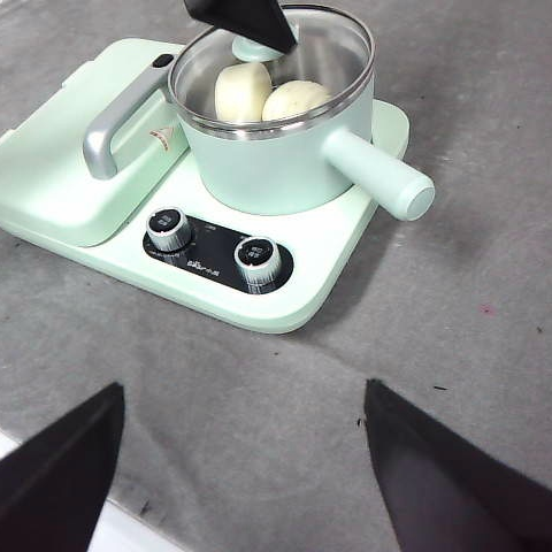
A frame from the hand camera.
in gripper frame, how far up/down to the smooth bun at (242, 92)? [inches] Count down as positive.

-2.3

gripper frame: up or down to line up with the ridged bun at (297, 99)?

up

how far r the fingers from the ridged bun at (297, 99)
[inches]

12.9

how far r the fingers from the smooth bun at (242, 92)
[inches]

13.7

